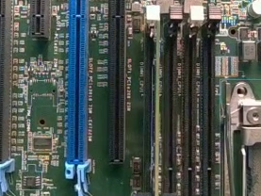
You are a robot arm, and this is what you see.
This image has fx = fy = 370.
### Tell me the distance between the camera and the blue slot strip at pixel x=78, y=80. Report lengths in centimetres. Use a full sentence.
The blue slot strip at pixel x=78, y=80 has a depth from the camera of 19.3 cm.

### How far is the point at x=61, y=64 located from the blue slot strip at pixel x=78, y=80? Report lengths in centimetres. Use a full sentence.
From the point at x=61, y=64 to the blue slot strip at pixel x=78, y=80 it is 1.5 cm.

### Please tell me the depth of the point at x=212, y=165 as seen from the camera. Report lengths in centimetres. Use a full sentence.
The estimated depth of the point at x=212, y=165 from the camera is 20.1 cm.

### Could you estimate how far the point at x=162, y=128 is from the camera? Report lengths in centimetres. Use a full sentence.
The distance between the lens and the point at x=162, y=128 is 20.1 cm.

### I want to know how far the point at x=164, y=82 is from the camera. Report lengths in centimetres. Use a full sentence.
The z-distance from the camera to the point at x=164, y=82 is 20.0 cm.

